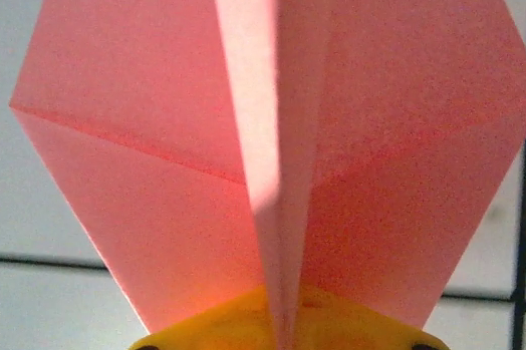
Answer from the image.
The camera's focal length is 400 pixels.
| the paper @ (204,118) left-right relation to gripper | left |
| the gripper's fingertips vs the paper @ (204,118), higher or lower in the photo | lower |
